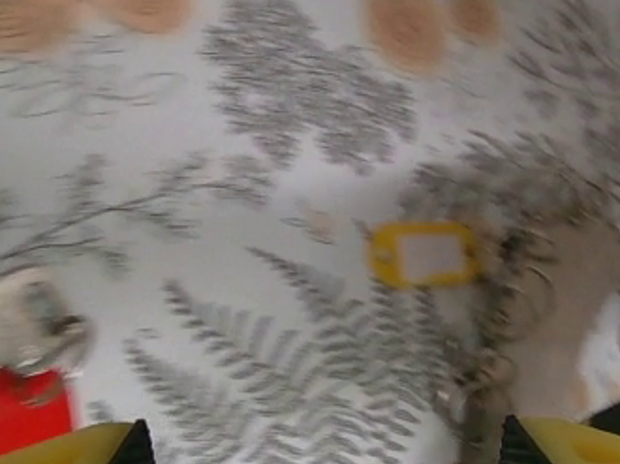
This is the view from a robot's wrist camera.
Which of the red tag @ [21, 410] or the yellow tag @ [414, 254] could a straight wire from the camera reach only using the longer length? the yellow tag
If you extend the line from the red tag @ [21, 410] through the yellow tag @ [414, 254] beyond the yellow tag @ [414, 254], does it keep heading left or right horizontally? right
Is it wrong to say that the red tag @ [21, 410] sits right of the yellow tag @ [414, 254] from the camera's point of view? yes
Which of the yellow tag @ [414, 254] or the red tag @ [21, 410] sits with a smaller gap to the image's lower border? the red tag
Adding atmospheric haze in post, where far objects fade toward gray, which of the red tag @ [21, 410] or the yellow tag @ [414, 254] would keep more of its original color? the red tag
